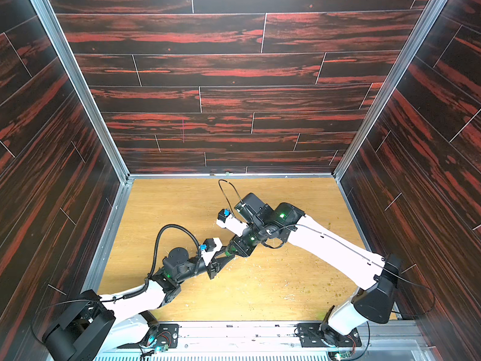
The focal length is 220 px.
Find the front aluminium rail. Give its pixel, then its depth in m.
(198, 340), 0.749 m
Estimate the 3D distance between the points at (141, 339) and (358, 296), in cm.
57.4
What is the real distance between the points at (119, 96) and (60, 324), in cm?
81.7
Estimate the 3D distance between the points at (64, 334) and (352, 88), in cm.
116.6
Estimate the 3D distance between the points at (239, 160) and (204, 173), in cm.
21.9
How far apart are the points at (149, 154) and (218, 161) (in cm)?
35.9
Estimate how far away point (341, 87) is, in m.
0.877
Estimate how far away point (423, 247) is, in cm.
73.2
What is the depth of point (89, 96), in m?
0.892
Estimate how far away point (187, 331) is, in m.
0.765
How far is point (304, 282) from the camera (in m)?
0.867
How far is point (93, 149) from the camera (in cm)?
98.5
